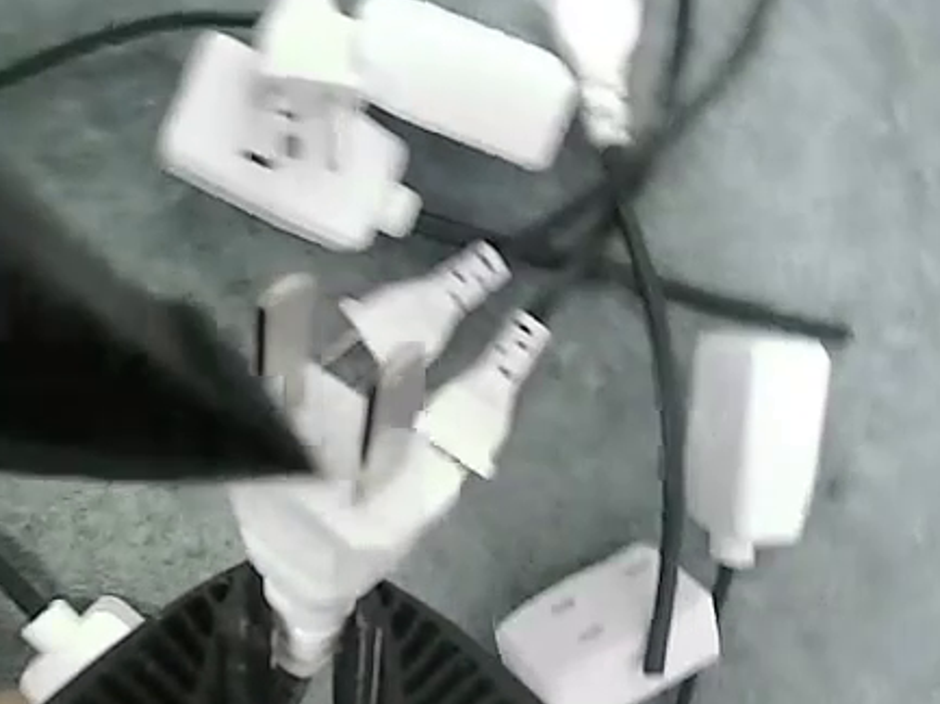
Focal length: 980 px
- Pushing the plug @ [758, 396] in a straight line until it touches the white connector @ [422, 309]: which way does the plug travel in the camera's view, right or left?
- left
- If you cut the photo in half but wanted to keep the plug, which half would you keep, right or left?
- right
